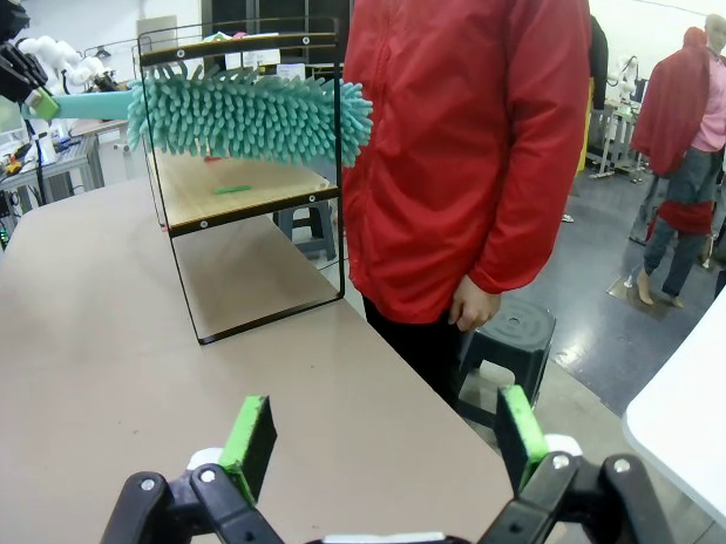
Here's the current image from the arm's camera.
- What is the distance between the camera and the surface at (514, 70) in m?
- 0.468 m
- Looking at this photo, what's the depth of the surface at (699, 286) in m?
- 2.190 m
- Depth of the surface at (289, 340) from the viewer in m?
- 0.509 m
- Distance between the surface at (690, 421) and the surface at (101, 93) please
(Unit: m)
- 0.782 m
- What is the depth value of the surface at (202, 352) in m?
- 0.486 m
